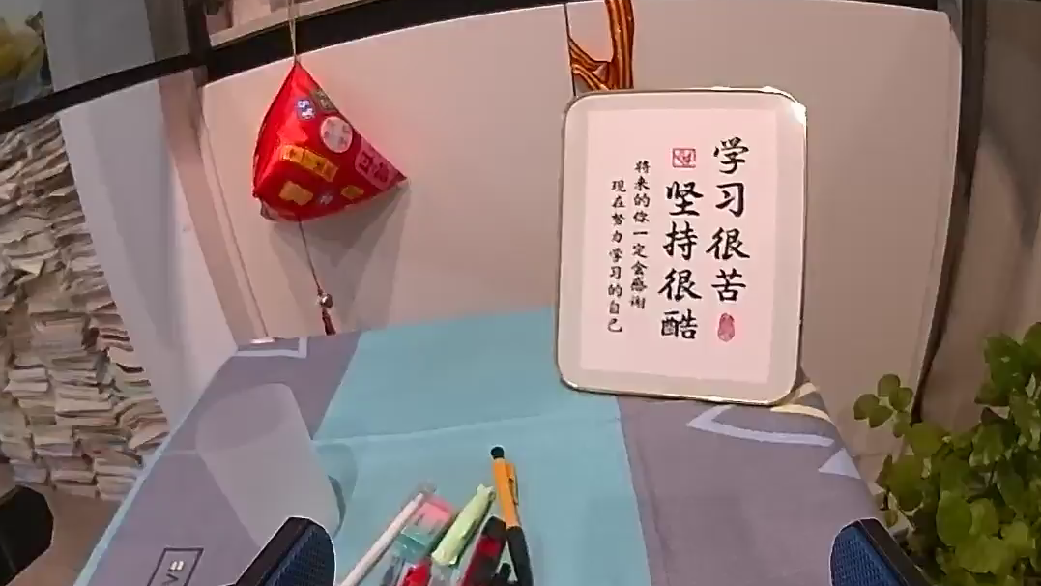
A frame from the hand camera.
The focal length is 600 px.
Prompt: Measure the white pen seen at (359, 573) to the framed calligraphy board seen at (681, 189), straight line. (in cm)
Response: The actual distance between the white pen seen at (359, 573) and the framed calligraphy board seen at (681, 189) is close to 35.5 centimetres.

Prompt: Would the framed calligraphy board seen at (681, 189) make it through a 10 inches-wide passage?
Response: Yes.

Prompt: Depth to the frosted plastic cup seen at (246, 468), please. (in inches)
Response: The estimated depth of the frosted plastic cup seen at (246, 468) from the camera is 12.1 inches.

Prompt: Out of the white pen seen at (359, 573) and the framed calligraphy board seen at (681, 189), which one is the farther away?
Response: Between the white pen seen at (359, 573) and the framed calligraphy board seen at (681, 189), the more distant from the lens is the framed calligraphy board.

